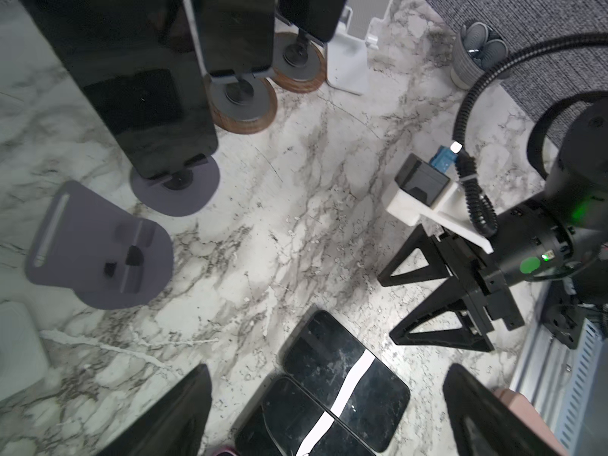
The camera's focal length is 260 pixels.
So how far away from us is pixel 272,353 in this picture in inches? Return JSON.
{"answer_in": 10.6}
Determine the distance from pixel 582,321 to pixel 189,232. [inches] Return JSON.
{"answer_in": 23.2}
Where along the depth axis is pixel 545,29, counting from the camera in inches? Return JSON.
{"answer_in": 17.8}
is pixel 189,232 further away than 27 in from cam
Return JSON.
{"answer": false}
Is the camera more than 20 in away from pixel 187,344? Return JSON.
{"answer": false}
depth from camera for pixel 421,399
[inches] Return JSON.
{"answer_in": 11.4}
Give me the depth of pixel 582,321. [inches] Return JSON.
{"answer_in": 14.4}
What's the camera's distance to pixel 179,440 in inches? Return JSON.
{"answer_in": 3.2}
